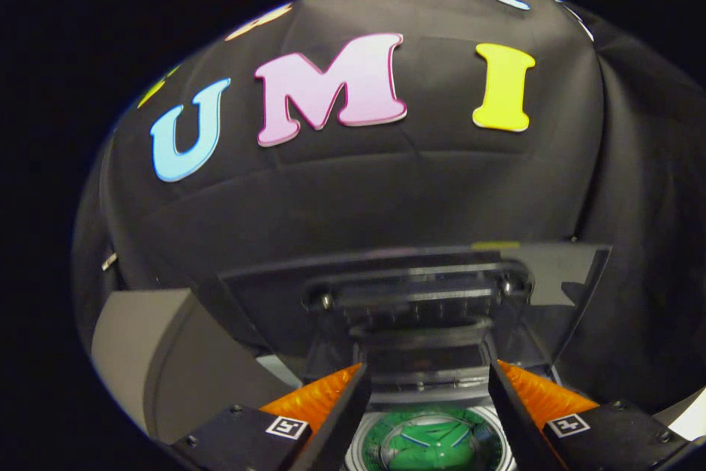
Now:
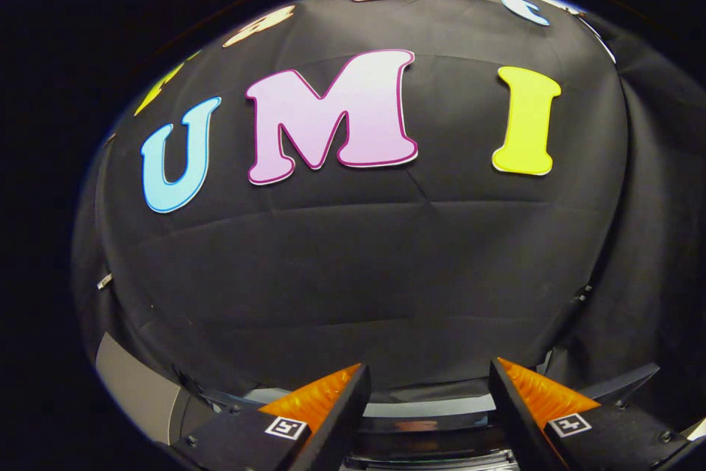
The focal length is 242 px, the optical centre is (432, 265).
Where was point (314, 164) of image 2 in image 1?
[317, 125]
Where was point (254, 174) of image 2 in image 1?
[263, 137]
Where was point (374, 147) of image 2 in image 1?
[369, 109]
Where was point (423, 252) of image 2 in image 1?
[414, 197]
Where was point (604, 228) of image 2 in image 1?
[584, 182]
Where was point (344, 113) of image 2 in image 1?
[343, 83]
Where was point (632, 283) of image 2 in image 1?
[615, 234]
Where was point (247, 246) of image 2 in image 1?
[254, 201]
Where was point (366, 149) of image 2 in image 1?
[362, 111]
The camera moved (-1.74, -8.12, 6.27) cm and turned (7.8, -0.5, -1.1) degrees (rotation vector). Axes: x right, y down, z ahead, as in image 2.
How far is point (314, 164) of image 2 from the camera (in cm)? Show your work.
Match in image 1: (317, 125)
Lens distortion: too large to triangulate
Depth ~ 39.4 cm
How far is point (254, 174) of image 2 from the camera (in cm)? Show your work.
Match in image 1: (263, 137)
Lens distortion: too large to triangulate
Depth ~ 36.9 cm
